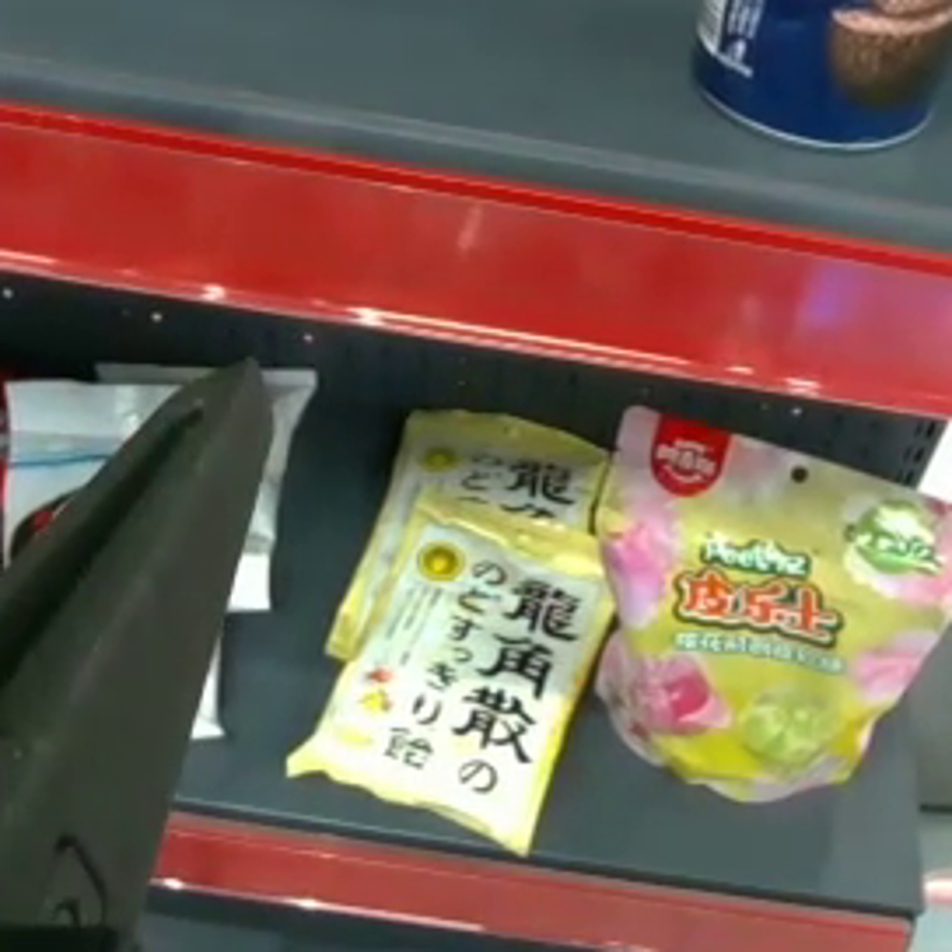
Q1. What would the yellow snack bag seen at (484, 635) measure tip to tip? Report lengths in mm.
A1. 175

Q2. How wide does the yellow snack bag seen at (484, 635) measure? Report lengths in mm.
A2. 119

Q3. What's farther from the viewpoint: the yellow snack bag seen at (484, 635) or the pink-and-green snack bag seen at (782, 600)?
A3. yellow snack bag

